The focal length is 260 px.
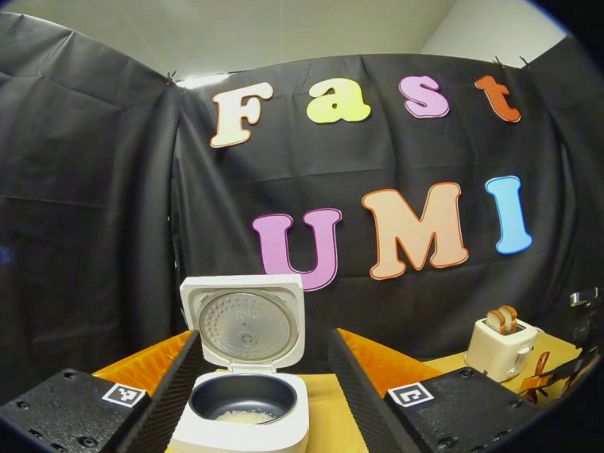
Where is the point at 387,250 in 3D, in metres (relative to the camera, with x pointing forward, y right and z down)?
(0.725, 0.256, 0.082)

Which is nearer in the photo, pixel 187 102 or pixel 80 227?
pixel 80 227

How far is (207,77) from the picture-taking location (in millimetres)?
1024

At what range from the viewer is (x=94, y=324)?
17.74 inches

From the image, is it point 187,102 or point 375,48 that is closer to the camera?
point 187,102

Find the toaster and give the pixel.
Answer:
(502, 349)

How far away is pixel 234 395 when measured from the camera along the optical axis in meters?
0.413

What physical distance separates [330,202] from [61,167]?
78.4cm

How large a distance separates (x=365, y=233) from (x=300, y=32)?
1867mm

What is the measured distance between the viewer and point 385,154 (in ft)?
2.519

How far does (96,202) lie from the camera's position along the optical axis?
0.529 m

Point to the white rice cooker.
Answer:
[245,427]

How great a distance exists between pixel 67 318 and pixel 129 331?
0.755 ft

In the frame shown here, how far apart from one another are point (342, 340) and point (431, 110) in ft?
3.110

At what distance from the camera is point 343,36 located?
1440mm

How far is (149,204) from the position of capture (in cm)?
75.2

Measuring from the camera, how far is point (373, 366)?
102mm

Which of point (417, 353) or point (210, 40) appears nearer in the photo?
point (417, 353)

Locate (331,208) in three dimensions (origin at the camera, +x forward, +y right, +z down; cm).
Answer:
(77.8, 9.3, -6.2)
